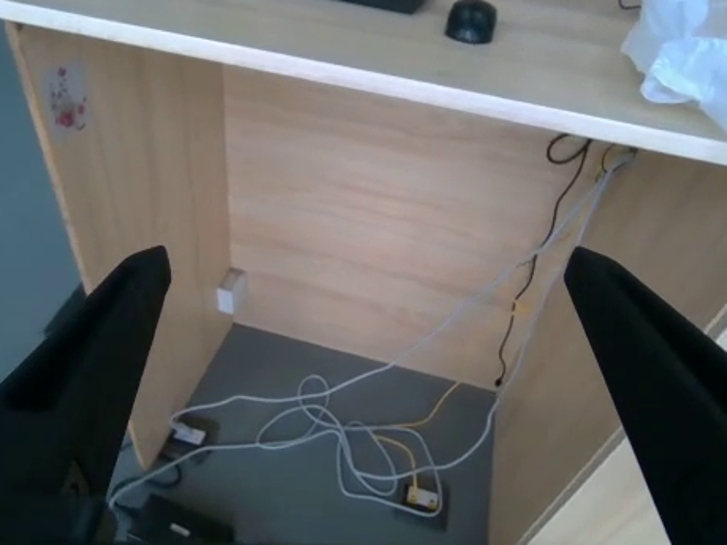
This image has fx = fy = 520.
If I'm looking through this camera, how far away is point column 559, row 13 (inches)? 25.0
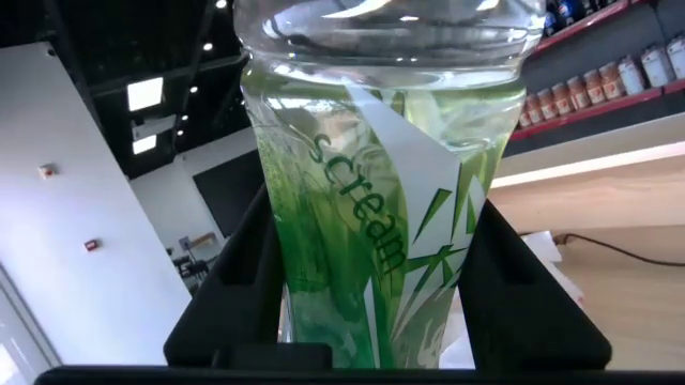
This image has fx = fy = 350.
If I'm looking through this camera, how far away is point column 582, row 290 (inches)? 19.0
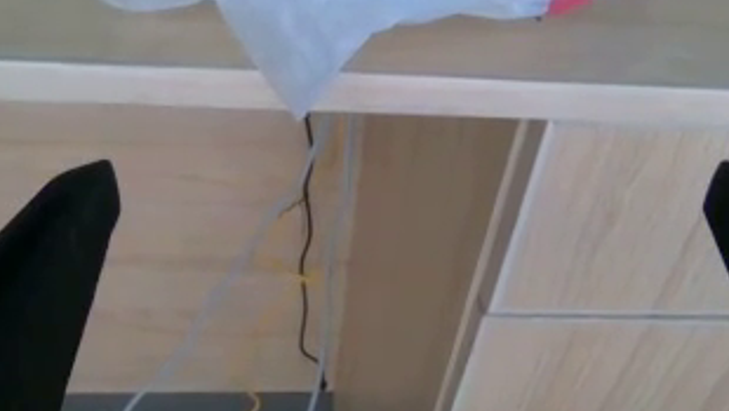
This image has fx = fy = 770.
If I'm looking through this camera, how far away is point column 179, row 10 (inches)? 12.1
